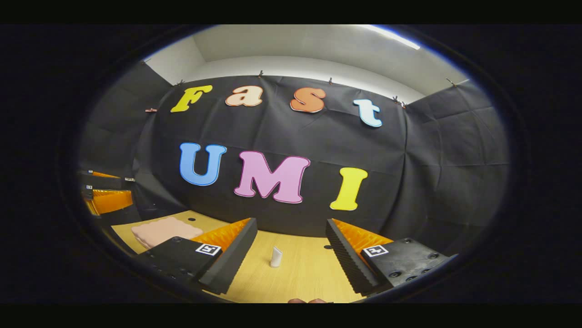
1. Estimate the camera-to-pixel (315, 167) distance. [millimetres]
727
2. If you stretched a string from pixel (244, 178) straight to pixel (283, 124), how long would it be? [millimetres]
406
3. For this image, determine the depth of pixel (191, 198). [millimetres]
764
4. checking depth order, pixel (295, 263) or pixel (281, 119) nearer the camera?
pixel (295, 263)
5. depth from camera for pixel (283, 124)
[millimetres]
725
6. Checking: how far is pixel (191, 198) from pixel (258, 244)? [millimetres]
592
